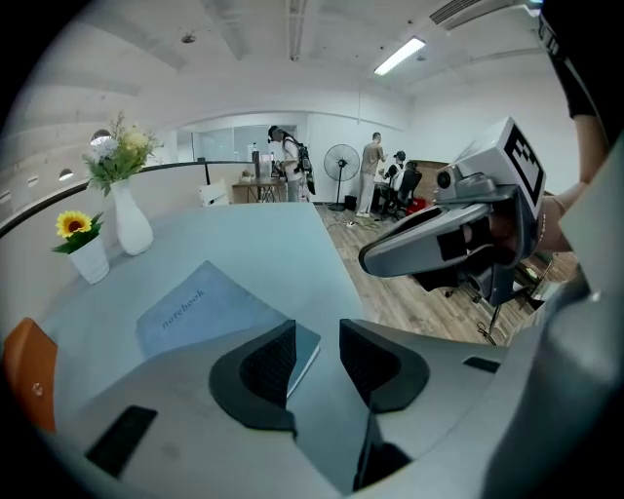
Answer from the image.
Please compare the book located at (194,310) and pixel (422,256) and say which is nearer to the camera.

Closer: pixel (422,256)

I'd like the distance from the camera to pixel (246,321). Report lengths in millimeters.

It's 150 millimeters away.

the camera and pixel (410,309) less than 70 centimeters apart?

no

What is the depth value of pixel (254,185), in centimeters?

164.8 centimeters, roughly.

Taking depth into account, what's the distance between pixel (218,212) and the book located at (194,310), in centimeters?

My estimate is 51.9 centimeters.

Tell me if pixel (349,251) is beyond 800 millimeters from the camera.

yes

